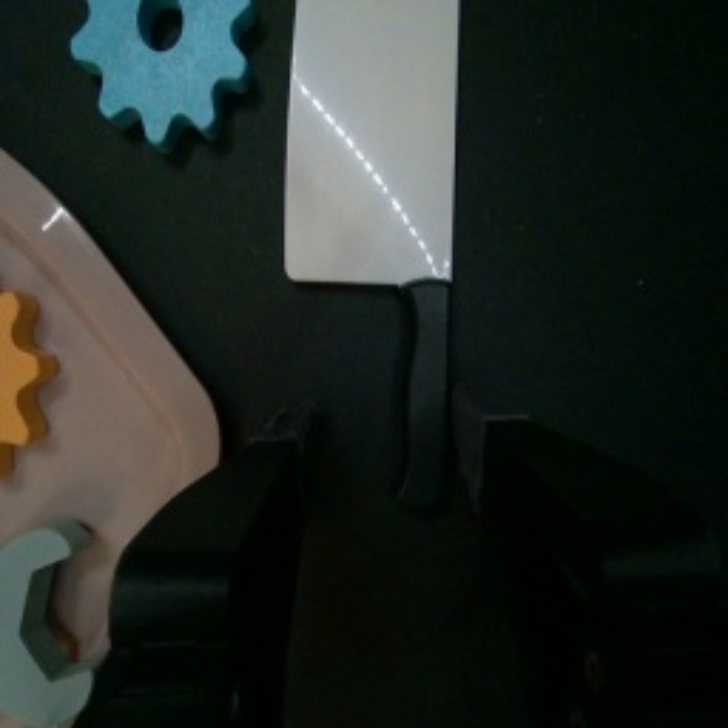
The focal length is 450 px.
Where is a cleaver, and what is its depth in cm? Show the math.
Location: (371, 166)
Endpoints: (286, 250), (451, 254)
Apparent size = √((451 - 286)² + (254 - 250)²) = 165 px
Real size ≈ 5.8 cm
Distance = focal length · real size / apparent size = 450 · 5.8 / 165 = 15.8 cm
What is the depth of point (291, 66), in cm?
15.7
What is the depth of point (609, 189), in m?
0.157
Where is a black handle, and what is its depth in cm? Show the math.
Location: (427, 302)
Endpoints: (407, 394), (447, 395)
Apparent size = √((447 - 407)² + (395 - 394)²) = 40 px
Real size ≈ 1.4 cm
Distance = focal length · real size / apparent size = 450 · 1.4 / 40 = 15.8 cm
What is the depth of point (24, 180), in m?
0.148
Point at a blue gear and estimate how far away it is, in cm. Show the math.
Location: (180, 86)
Endpoints: (100, 75), (245, 75)
Apparent size = 245 - 100 = 145 px
Real size ≈ 4.9 cm
Distance = focal length · real size / apparent size = 450 · 4.9 / 145 = 15.2 cm
